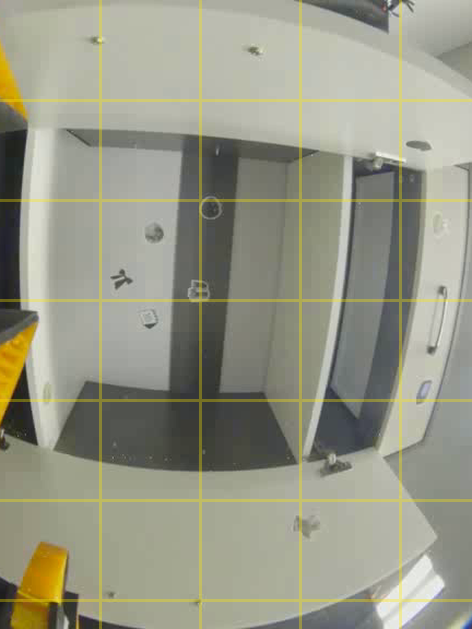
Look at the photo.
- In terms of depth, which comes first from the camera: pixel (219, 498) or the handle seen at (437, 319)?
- pixel (219, 498)
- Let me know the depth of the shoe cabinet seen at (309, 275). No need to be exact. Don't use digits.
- five hundred fifty-three millimetres
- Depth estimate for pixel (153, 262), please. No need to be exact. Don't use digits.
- six hundred forty millimetres
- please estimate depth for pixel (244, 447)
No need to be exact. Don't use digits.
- five hundred seventy millimetres
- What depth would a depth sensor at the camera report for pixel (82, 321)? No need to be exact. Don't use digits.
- six hundred fifty-three millimetres
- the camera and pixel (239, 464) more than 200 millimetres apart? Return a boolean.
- true
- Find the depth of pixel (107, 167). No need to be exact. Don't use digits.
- five hundred sixty-eight millimetres
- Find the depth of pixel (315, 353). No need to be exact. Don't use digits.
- five hundred thirty-four millimetres
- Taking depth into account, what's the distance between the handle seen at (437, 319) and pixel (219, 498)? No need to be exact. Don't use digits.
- four hundred eighty-three millimetres
